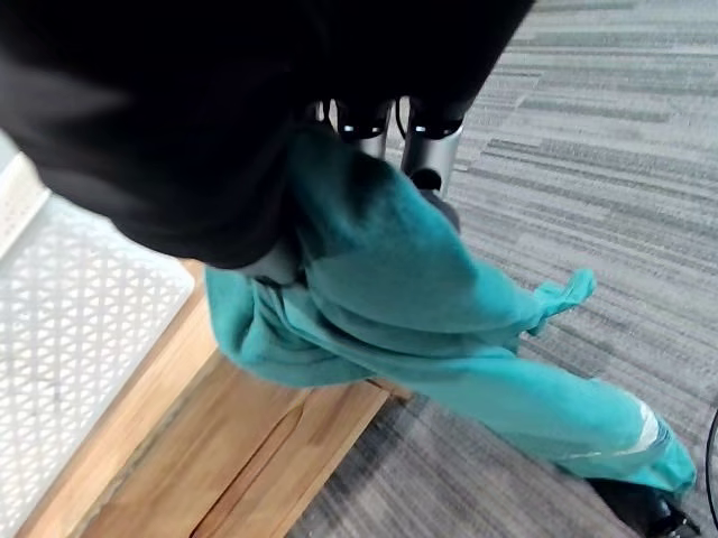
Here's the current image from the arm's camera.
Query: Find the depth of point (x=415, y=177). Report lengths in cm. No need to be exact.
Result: about 12 cm
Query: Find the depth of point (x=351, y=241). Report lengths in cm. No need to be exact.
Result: about 9 cm
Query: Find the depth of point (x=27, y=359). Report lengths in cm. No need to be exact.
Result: about 23 cm
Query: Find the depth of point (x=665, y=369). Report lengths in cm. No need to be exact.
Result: about 54 cm
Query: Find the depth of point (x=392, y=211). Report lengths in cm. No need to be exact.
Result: about 9 cm
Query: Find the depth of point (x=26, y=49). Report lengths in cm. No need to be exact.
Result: about 4 cm
